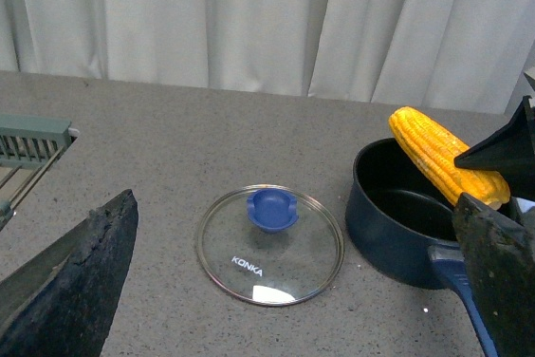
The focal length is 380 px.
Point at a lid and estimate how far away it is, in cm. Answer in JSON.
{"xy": [271, 243], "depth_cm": 43.9}
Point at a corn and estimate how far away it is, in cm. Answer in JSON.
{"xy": [432, 147], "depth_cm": 33.7}
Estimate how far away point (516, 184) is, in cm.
30.1
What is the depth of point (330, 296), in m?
0.389
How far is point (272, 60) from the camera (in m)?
0.708
